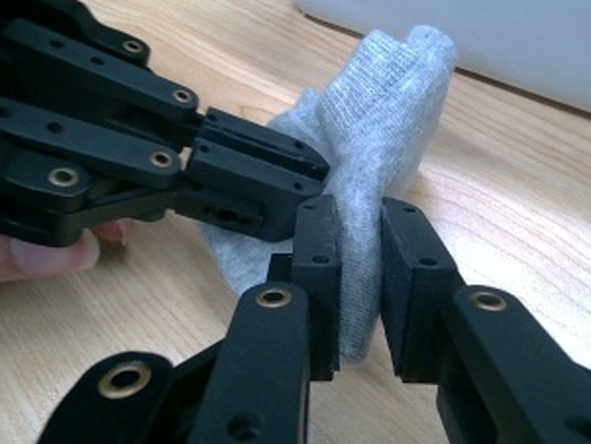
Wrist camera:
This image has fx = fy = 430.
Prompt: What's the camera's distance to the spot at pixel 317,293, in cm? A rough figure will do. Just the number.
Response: 7

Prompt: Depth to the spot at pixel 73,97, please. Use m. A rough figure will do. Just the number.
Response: 0.12

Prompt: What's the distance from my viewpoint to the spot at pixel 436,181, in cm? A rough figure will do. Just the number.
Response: 15

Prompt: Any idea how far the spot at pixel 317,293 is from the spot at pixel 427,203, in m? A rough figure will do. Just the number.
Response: 0.09

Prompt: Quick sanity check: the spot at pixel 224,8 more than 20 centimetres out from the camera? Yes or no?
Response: yes

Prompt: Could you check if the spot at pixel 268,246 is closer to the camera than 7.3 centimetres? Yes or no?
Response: no

